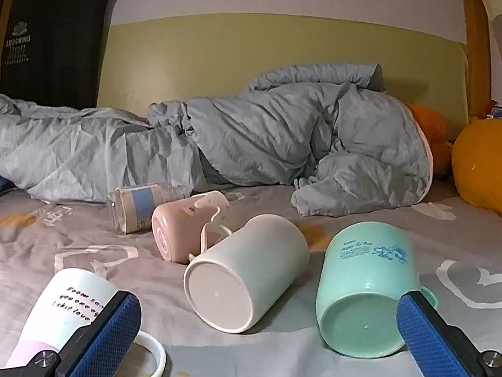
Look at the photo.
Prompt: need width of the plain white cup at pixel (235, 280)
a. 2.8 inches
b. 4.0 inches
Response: a.

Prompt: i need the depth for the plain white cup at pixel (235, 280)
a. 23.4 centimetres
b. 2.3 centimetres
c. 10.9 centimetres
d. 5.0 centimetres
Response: a.

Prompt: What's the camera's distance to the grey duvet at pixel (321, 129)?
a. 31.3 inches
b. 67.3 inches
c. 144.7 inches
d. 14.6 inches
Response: a.

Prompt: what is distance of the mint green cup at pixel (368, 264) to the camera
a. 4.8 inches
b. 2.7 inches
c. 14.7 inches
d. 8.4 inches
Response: d.

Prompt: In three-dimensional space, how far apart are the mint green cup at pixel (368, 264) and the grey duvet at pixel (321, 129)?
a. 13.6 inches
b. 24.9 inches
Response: b.

